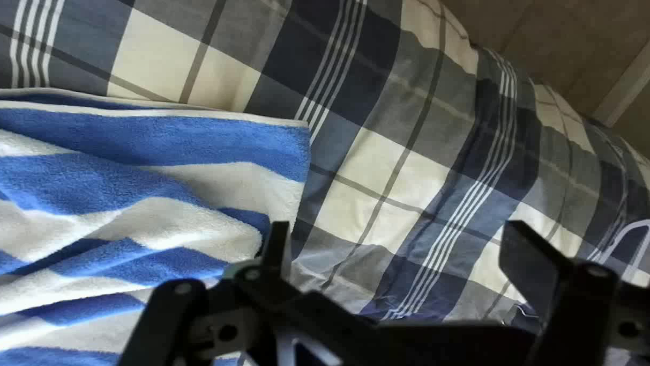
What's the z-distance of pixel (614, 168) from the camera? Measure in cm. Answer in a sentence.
The range from the camera to pixel (614, 168) is 69.7 cm.

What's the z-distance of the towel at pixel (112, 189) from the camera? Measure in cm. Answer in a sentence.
The range from the camera to the towel at pixel (112, 189) is 44.5 cm.

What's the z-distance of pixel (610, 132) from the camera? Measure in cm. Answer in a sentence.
The range from the camera to pixel (610, 132) is 76.7 cm.

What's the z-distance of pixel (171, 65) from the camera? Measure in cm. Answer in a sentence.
The range from the camera to pixel (171, 65) is 44.9 cm.

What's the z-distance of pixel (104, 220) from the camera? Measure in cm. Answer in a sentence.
The range from the camera to pixel (104, 220) is 45.2 cm.

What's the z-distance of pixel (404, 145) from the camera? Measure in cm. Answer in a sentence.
The range from the camera to pixel (404, 145) is 54.2 cm.

